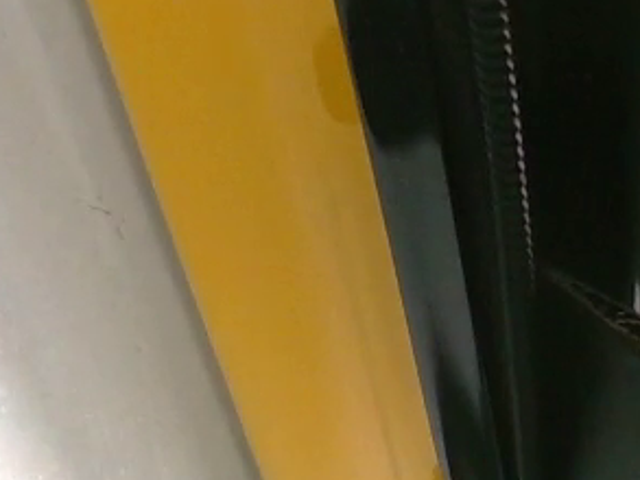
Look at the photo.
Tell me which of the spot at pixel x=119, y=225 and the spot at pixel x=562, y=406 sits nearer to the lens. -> the spot at pixel x=562, y=406
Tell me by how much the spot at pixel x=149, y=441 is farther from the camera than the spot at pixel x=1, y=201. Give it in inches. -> about 2.2 in
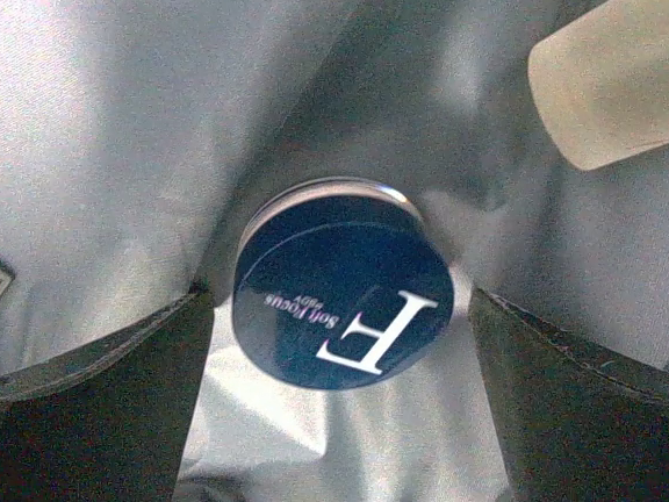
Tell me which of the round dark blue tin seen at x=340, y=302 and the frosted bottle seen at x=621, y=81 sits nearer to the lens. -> the frosted bottle
